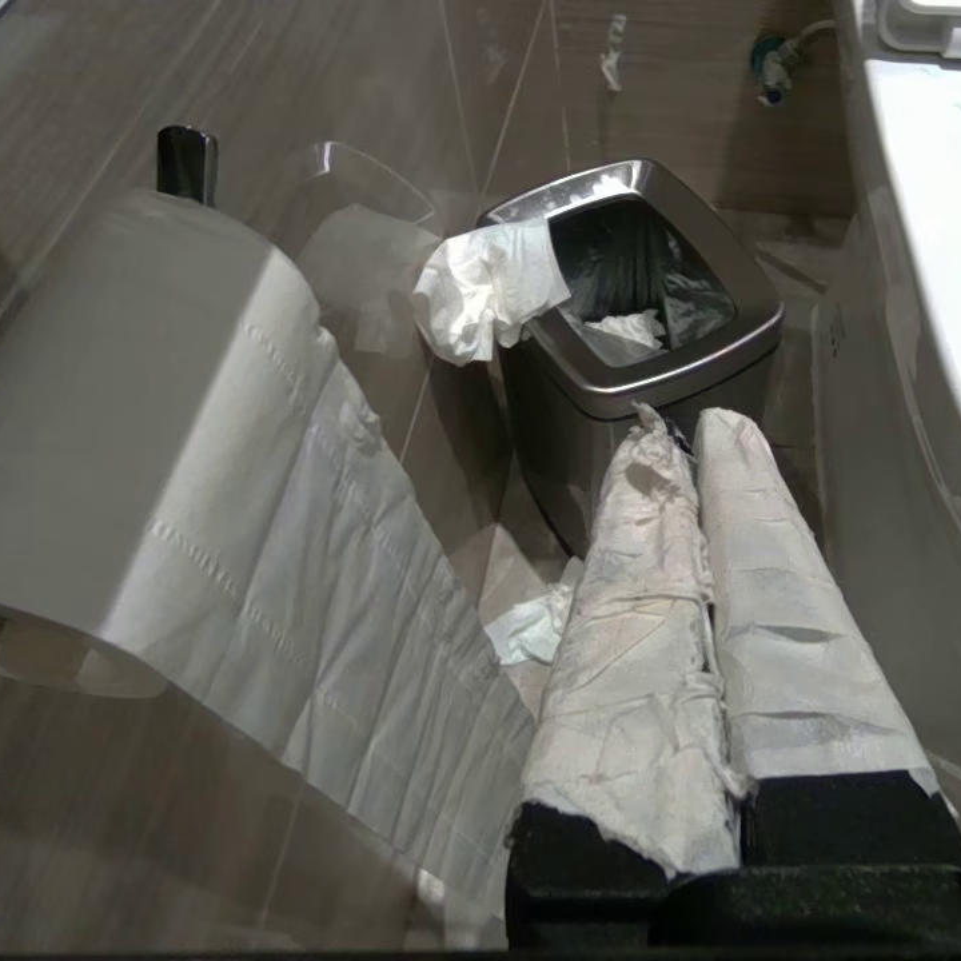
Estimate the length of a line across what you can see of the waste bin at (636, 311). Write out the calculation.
Physical span ~ 22.1 cm
Endpoints: (507, 402), (739, 240)
Span in pixels = sqrt((739 - 507)**2 + (402 - 240)**2) = 283 px
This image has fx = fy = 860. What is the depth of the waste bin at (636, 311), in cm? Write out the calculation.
Distance = focal length * physical span / span in pixels = 860 * 22.1 / 283 = 67.2 cm
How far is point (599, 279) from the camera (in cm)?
76.0
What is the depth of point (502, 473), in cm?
86.8
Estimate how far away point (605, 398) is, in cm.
58.7
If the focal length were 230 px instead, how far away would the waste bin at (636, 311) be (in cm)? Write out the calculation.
Distance = focal length * physical span / span in pixels = 230 * 22.1 / 283 = 18.0 cm
